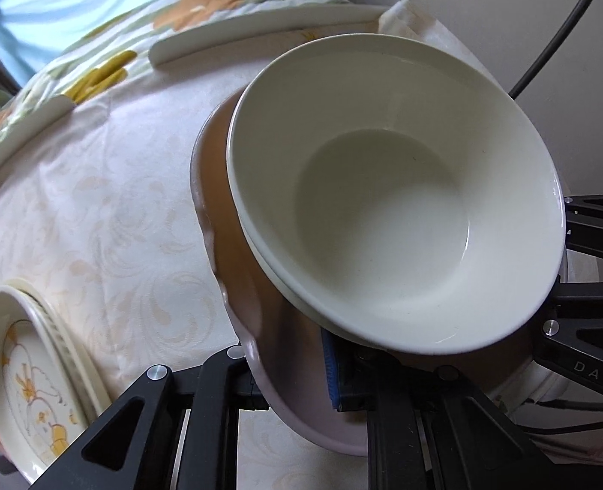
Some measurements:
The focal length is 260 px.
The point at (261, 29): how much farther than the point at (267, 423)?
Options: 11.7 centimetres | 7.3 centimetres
7.3 centimetres
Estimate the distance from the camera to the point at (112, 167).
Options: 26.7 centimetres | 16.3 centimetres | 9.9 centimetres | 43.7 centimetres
16.3 centimetres
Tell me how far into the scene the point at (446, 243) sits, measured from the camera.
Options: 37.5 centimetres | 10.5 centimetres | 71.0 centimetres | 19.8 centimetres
10.5 centimetres
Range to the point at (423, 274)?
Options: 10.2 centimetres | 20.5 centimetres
10.2 centimetres
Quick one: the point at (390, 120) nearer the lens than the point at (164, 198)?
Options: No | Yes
Yes
